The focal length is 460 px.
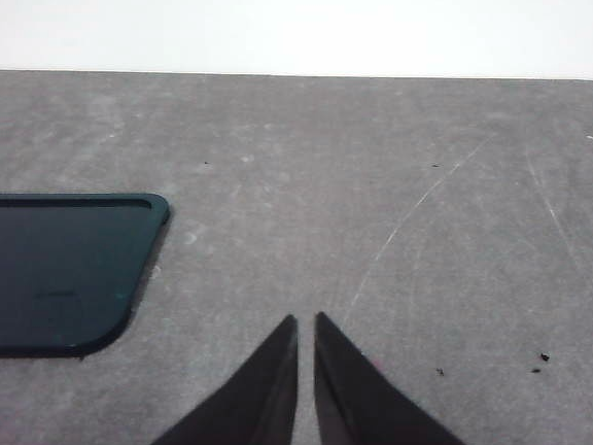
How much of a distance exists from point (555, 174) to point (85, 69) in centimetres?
63.0

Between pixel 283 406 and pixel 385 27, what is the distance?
0.65 m

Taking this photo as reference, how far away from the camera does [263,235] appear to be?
0.35 metres

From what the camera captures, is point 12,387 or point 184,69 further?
point 184,69

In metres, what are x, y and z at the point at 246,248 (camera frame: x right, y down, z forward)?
(-0.037, 0.019, 0.341)

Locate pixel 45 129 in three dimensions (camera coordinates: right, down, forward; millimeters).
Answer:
(-271, -101, 509)

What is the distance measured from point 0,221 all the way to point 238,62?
1.374 ft

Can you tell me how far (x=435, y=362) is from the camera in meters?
0.26

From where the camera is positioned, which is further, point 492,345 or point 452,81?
point 452,81

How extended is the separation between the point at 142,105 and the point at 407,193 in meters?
0.35

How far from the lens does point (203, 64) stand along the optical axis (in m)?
0.68

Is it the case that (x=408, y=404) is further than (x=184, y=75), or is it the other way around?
(x=184, y=75)

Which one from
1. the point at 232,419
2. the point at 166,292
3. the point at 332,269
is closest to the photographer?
the point at 232,419

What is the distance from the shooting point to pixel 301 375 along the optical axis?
0.815ft

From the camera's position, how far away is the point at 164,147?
0.48 metres

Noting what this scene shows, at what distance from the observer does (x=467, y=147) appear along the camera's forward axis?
49.0 centimetres

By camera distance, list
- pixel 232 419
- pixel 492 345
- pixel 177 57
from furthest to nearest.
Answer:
pixel 177 57 > pixel 492 345 > pixel 232 419

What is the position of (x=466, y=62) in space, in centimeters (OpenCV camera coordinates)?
(24.8, -23.3, 67.3)

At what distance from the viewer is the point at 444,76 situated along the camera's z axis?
0.69 metres

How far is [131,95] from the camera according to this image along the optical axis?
60.3 centimetres

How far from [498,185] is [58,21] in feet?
2.00

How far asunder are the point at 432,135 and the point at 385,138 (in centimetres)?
5.5

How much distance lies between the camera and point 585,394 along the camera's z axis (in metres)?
0.24
